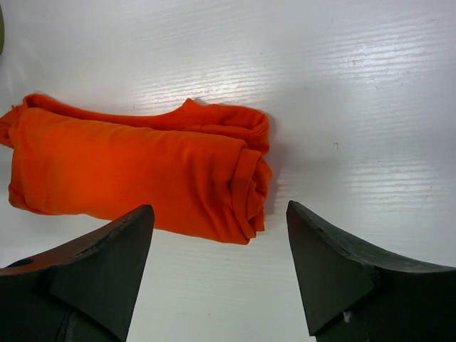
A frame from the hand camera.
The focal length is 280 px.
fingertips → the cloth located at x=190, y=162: 5.3 cm
